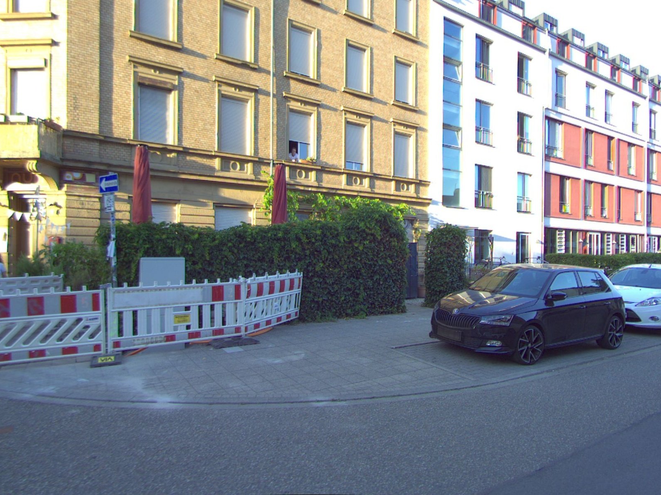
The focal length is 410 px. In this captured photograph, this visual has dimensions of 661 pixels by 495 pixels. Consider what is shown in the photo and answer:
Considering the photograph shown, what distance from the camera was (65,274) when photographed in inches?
348

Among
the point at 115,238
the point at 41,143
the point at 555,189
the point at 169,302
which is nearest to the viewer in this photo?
the point at 169,302

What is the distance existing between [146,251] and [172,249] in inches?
17.9

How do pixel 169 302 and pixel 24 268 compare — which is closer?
pixel 169 302

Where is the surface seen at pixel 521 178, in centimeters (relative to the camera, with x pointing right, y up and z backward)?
(1186, 415, -2587)

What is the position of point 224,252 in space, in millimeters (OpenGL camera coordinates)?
(-2179, -101, -8238)

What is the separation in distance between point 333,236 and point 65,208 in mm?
8882

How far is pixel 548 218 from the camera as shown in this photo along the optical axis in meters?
27.5

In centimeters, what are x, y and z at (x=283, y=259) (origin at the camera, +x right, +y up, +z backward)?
(-106, -25, -894)

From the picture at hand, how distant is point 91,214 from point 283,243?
25.7ft

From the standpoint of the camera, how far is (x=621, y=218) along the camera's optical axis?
33280mm

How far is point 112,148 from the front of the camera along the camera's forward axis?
43.5 ft

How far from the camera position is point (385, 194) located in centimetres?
1950

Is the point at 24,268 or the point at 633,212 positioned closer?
the point at 24,268

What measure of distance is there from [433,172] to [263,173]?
9601 mm

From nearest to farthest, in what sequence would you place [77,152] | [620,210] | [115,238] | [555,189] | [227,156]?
[115,238], [77,152], [227,156], [555,189], [620,210]

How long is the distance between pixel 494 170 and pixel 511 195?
214cm

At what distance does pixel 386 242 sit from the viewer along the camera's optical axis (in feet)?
34.4

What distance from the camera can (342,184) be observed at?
60.1 feet

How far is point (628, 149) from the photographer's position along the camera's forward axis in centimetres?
3419

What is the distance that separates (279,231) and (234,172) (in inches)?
298

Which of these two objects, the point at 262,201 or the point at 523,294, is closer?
the point at 523,294

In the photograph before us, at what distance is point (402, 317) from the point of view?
983cm
